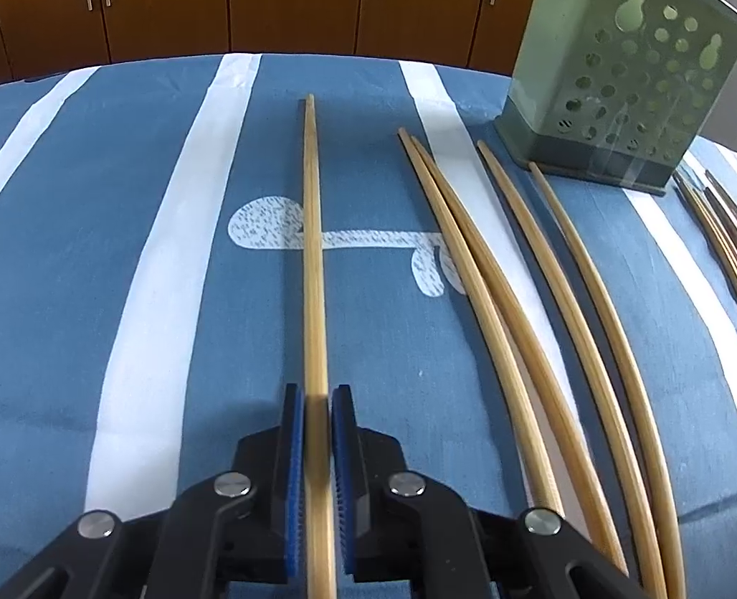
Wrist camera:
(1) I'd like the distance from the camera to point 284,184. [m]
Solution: Approximately 0.197 metres.
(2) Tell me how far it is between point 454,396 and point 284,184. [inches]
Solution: Approximately 4.8 inches.
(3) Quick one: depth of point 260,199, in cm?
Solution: Approximately 18.8 centimetres.
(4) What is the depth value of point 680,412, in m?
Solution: Approximately 0.149 metres.
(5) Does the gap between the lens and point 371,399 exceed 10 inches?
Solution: Nope.
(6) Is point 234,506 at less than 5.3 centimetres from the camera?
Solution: Nope.
